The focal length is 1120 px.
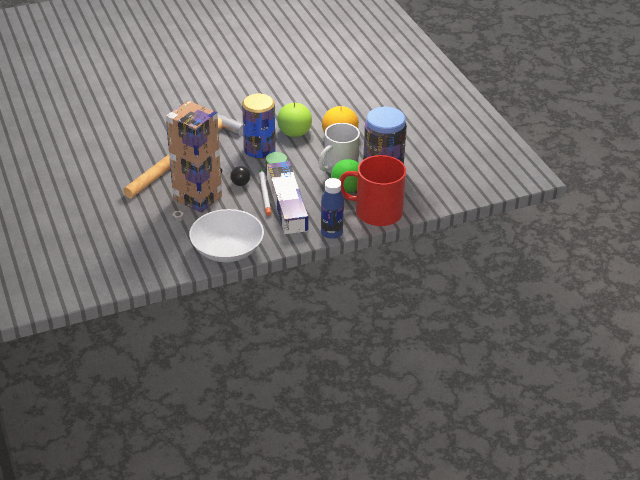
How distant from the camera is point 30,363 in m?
2.978

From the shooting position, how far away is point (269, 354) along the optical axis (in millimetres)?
3014

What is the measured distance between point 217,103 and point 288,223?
473 mm

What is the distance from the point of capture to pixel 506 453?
2769mm

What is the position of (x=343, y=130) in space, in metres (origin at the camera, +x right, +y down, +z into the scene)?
(0.048, -0.223, 2.276)

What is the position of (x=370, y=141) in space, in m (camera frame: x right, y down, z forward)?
(0.099, -0.192, 2.183)

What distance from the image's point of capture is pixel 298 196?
7.071 feet

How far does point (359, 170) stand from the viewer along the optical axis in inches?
83.25

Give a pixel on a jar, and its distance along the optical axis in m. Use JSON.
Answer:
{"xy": [385, 133], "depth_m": 2.159}

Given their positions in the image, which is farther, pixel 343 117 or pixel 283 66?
pixel 283 66

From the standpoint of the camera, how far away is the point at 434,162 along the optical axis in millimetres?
2307

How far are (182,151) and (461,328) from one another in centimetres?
126.0

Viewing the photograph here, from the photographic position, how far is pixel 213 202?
2194 millimetres

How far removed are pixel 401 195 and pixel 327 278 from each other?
114.5 centimetres

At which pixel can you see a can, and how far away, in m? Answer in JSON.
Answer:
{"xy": [258, 125], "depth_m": 2.249}

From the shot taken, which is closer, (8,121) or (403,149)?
(403,149)

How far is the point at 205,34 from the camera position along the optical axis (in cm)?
268.6

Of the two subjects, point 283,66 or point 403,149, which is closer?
point 403,149

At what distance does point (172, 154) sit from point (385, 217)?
16.65 inches
